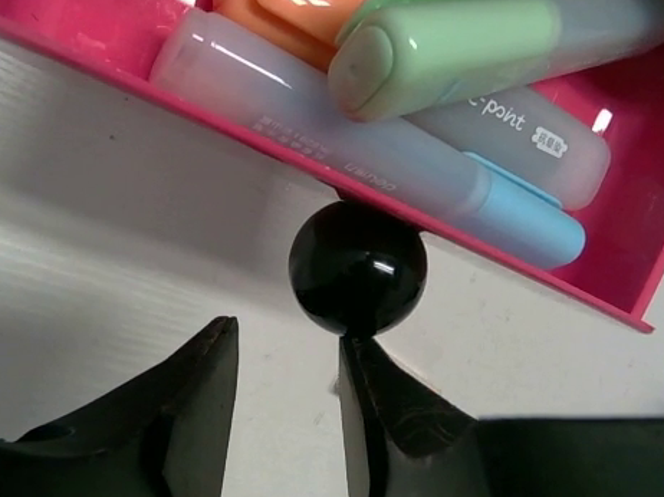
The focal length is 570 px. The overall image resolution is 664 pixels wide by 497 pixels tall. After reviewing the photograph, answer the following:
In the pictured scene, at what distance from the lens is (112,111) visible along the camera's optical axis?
22.7 centimetres

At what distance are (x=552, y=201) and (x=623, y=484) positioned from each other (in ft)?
0.456

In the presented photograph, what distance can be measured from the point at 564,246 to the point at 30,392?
208 mm

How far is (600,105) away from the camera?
18.3cm

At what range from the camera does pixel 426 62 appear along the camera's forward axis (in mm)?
113

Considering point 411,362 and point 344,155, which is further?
point 411,362

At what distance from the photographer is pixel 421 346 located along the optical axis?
1.063 feet

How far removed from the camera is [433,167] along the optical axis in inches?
5.52

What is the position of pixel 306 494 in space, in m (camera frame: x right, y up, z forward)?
(-0.014, -0.132, 0.298)

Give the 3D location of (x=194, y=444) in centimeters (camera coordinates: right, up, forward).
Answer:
(-2.5, -3.6, 10.1)

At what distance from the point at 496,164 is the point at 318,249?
0.182 ft

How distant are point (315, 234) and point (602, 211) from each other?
95 millimetres

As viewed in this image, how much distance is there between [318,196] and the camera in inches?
10.96

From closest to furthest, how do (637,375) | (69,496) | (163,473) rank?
(69,496), (163,473), (637,375)

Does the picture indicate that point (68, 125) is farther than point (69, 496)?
Yes

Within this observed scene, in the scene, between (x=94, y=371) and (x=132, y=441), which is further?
(x=94, y=371)

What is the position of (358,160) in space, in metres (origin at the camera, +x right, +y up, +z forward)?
(0.006, 0.021, 0.136)

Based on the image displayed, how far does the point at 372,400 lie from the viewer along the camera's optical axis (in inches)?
3.57

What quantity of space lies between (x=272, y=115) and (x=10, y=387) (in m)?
0.171

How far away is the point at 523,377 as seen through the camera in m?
0.371

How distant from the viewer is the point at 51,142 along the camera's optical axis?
21.7cm

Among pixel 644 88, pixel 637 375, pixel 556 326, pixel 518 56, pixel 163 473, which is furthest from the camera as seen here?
pixel 637 375
